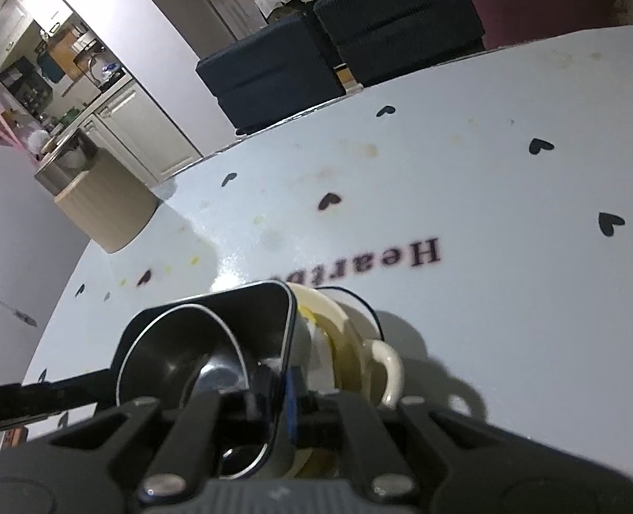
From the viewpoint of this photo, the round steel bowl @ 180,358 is 22.1 cm away.
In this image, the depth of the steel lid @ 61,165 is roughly 51.8 cm.
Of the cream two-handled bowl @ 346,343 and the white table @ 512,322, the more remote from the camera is the white table.
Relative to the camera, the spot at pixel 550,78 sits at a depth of 37.5 cm.
